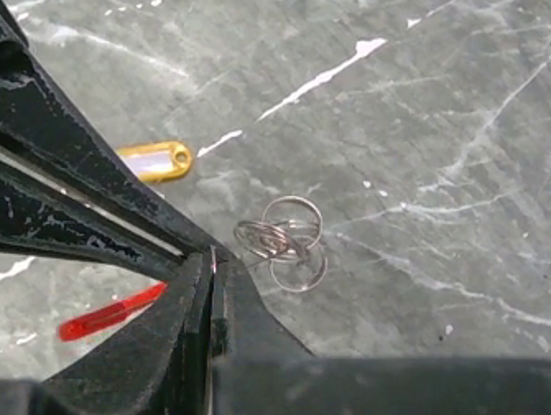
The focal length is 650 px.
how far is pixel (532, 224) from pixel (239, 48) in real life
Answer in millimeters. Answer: About 206 mm apart.
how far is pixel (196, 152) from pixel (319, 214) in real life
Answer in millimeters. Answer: About 80 mm apart.
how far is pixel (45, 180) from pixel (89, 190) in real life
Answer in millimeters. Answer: About 9 mm apart.
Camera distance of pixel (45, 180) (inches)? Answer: It's 5.3 in away.
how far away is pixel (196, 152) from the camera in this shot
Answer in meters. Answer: Maybe 0.377 m.
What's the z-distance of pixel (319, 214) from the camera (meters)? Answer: The depth is 0.376 m.
